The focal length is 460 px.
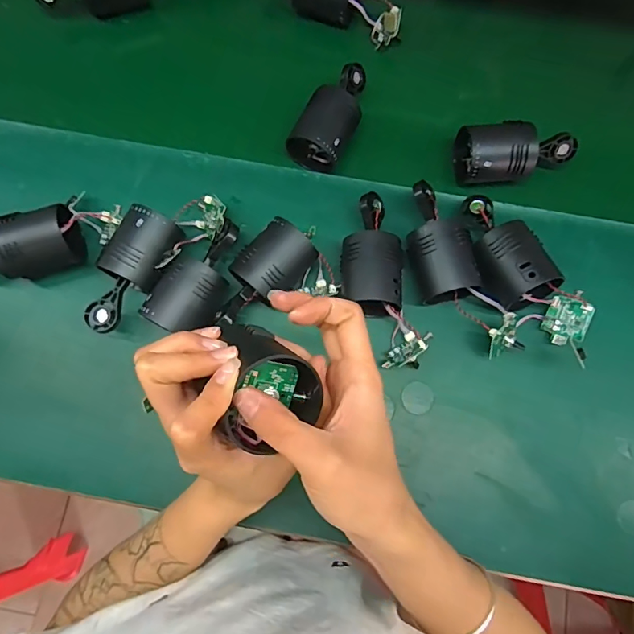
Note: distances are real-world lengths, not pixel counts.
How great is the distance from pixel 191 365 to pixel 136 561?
19.7cm

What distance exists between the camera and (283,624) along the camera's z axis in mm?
268

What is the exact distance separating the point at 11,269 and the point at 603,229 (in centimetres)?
57.3

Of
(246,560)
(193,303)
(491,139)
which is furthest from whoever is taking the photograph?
(491,139)

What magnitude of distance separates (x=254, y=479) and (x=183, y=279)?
202mm

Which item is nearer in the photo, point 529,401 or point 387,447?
point 387,447

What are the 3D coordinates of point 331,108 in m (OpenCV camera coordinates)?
(0.015, -0.209, 0.458)

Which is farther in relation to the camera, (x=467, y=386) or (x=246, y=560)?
(x=467, y=386)

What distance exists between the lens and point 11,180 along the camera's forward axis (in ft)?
1.529

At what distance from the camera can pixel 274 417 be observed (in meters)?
0.222

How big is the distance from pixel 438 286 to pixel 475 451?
15.4cm

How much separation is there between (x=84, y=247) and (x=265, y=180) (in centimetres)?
19.3

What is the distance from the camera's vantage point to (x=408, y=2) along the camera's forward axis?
2.098 feet

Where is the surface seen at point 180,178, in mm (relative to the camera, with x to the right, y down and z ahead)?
(-141, -144, 475)

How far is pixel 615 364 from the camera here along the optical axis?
1.430 ft

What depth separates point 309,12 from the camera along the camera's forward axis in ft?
1.696

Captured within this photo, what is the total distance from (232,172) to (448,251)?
0.236 meters

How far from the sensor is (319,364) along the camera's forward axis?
262 mm

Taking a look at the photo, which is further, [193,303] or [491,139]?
[491,139]

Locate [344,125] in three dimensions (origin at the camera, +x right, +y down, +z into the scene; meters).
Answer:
(0.028, -0.190, 0.455)

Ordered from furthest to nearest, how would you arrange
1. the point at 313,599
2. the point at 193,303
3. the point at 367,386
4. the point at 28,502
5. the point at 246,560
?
the point at 28,502
the point at 193,303
the point at 246,560
the point at 313,599
the point at 367,386

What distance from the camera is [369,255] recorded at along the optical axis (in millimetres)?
398

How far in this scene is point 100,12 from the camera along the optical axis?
0.520 meters
